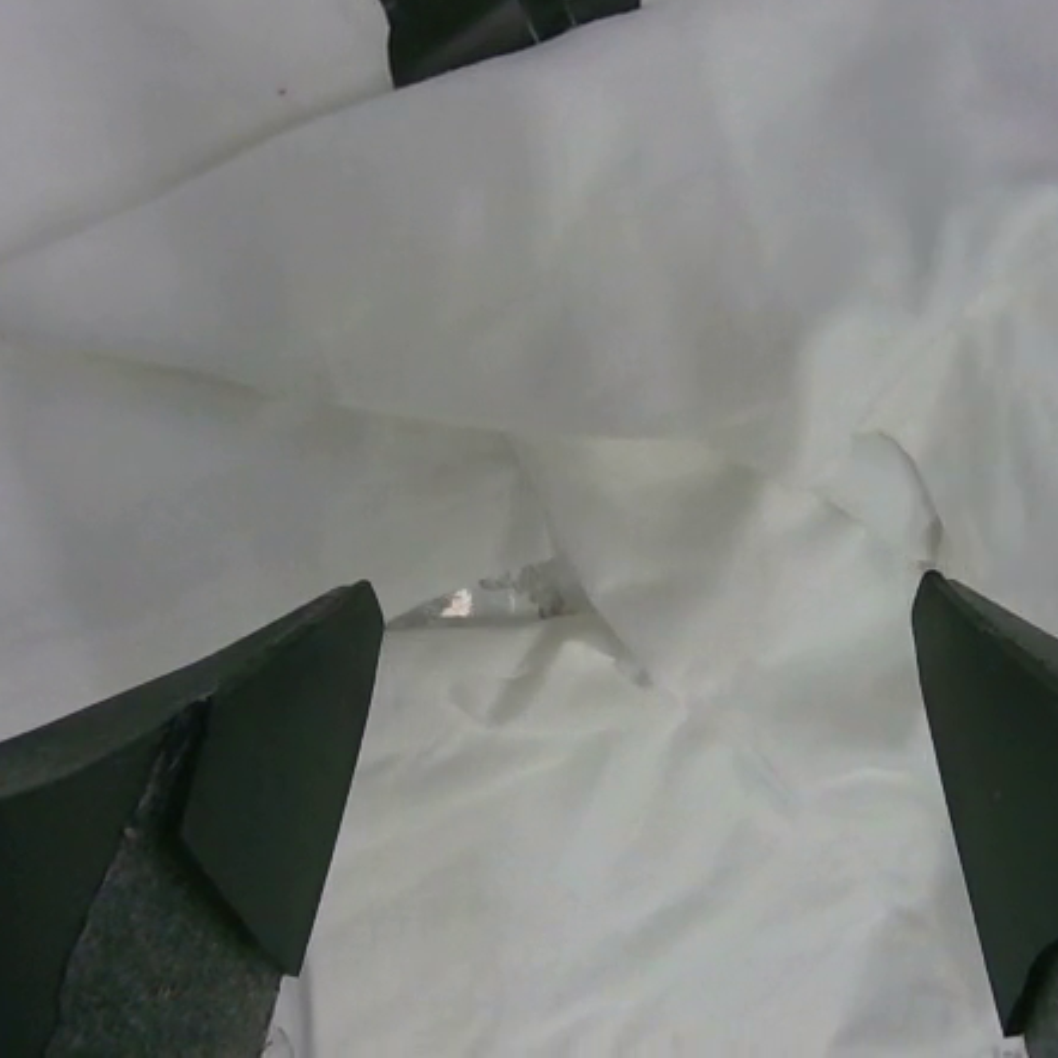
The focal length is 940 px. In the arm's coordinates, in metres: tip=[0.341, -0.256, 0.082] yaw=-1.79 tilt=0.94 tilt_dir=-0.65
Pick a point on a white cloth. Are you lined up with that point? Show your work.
White cloth: at (199, 377)
Going straight down, the gripper lands at: (491, 556)
Offset right in the image ~ -0.059 m
Offset up in the image ~ 0.038 m
Image right, in the arm's axes = (cos(yaw), sin(yaw)) = (cos(-1.79), sin(-1.79)) = (-0.217, -0.976)
Image up, in the arm's axes = (-sin(yaw), cos(yaw)) = (0.976, -0.217)
Move = offset right * image right + offset up * image up = -0.059 * (-0.217, -0.976) + 0.038 * (0.976, -0.217) = (0.050, 0.049) m
Goal = tip + move = (0.341, -0.256) + (0.050, 0.049) = (0.391, -0.207) m
Length of the move = sqrt(0.050**2 + 0.049**2) = 0.070 m
Lined up (within 0.02 m)? 0.070 >= 0.02, so no
